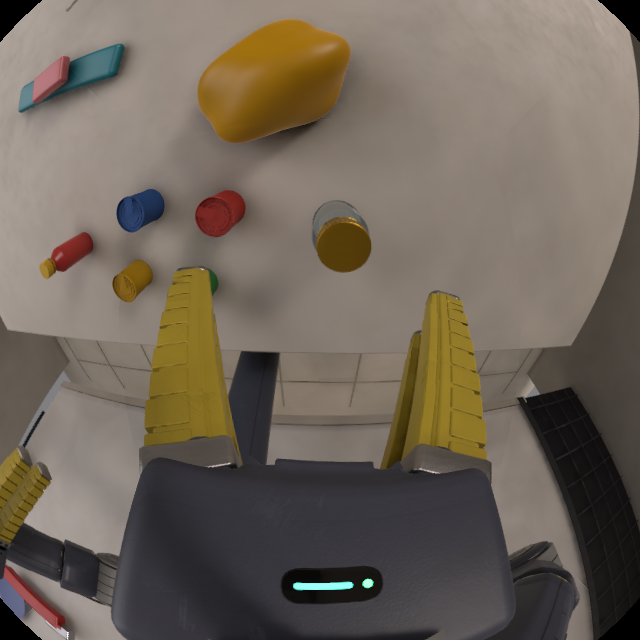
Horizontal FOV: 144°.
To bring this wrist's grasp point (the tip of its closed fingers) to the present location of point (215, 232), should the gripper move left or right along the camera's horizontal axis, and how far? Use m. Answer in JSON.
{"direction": "left", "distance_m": 0.124}

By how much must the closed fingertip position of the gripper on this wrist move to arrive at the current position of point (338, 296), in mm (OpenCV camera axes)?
(29, -29, 245)

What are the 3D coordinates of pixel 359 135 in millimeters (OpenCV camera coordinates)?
(48, -226, 254)

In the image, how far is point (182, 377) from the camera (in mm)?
68

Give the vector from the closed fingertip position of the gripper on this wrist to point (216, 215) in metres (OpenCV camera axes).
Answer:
(-0.119, -0.114, 0.116)

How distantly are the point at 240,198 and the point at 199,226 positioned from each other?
0.217 feet

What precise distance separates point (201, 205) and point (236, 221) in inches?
1.92

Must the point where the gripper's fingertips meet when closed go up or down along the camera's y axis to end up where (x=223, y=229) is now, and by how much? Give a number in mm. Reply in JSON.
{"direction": "up", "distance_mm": 100}

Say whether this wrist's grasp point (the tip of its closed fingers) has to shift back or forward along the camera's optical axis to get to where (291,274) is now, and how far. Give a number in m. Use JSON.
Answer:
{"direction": "forward", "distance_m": 0.221}

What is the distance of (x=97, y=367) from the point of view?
1.644 meters

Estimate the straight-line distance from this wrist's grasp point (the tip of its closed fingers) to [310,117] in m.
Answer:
0.226

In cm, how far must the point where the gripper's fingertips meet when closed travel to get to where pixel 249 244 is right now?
23.6

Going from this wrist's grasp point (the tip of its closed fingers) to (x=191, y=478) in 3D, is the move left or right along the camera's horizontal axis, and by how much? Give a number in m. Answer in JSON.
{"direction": "left", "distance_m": 0.027}

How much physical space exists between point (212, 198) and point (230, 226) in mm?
40

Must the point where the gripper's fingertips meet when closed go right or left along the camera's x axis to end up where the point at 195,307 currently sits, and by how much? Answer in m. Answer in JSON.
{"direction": "left", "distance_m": 0.051}

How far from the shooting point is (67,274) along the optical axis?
13.26 inches

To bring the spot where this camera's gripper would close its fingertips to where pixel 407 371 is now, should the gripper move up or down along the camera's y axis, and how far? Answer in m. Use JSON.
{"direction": "down", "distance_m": 0.034}

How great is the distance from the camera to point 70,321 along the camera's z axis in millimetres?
406

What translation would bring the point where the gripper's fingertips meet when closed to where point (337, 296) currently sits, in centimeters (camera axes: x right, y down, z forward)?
(2.8, -2.9, 24.5)

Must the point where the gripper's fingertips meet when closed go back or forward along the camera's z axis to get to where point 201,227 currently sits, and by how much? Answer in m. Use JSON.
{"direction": "forward", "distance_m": 0.123}
